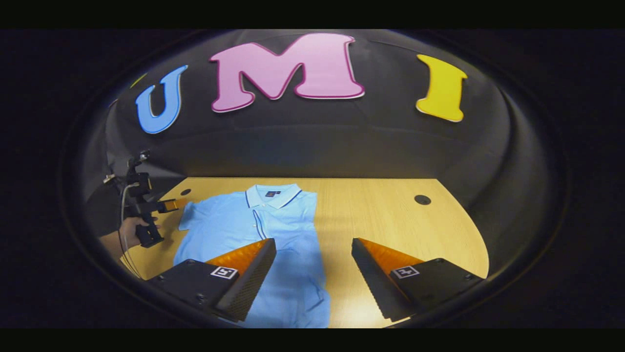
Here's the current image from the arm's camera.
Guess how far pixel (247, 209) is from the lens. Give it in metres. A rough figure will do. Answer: Roughly 0.42 metres.
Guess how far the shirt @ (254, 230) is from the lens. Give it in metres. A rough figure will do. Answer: Roughly 0.35 metres.
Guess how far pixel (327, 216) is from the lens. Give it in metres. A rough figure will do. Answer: Roughly 0.39 metres.
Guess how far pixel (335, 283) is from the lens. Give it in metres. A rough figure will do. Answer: Roughly 0.23 metres.
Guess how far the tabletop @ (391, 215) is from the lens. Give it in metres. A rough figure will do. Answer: Roughly 0.37 metres.
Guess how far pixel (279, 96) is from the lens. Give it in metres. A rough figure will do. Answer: Roughly 0.30 metres.
